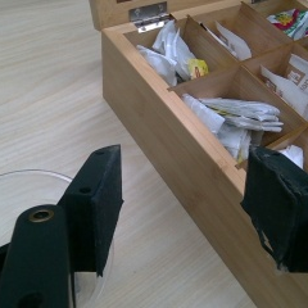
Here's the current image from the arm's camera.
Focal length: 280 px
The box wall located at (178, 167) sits 0.202 m from the camera.
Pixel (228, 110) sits 0.195 m from the camera.
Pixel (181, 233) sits 0.212 m from the camera.
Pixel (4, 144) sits 0.236 m from the camera.
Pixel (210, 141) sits 0.168 m from the camera.
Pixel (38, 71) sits 0.289 m from the camera.
